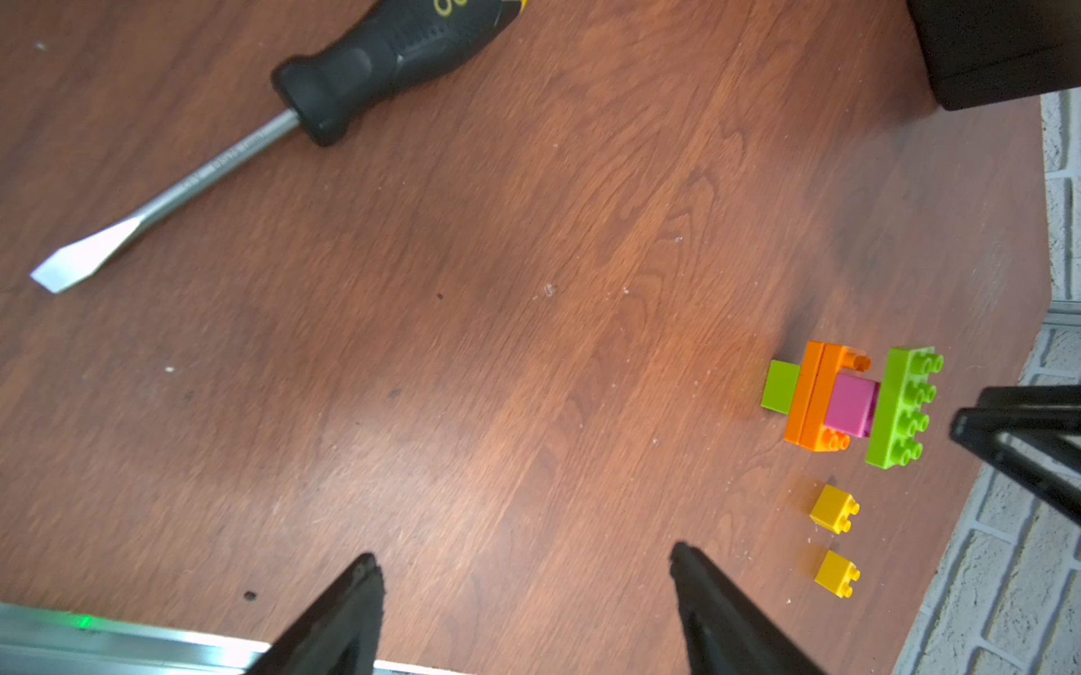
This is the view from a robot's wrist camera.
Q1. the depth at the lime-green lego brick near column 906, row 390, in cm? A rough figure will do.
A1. 22 cm

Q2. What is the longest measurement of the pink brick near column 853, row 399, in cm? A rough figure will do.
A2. 3 cm

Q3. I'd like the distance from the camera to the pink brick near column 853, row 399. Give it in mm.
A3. 234 mm

